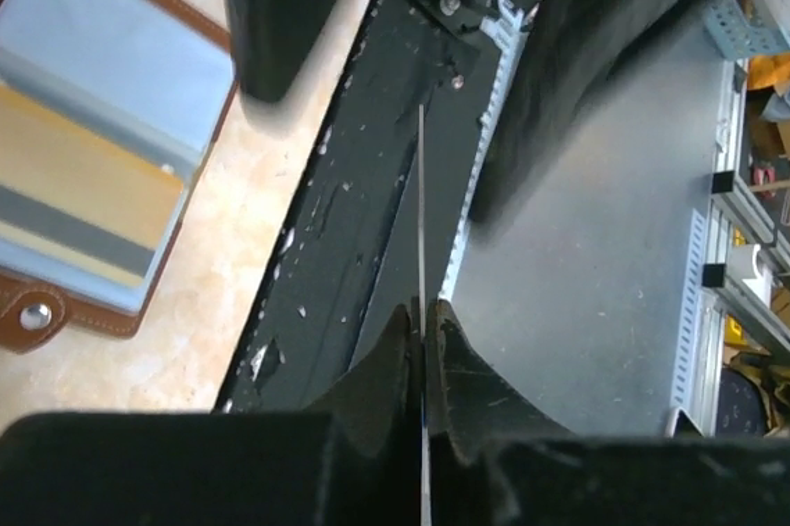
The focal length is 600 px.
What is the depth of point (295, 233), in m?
0.329
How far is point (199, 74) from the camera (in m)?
0.289
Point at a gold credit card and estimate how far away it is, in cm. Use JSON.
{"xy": [22, 174], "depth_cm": 23.3}
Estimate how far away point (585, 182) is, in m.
0.533
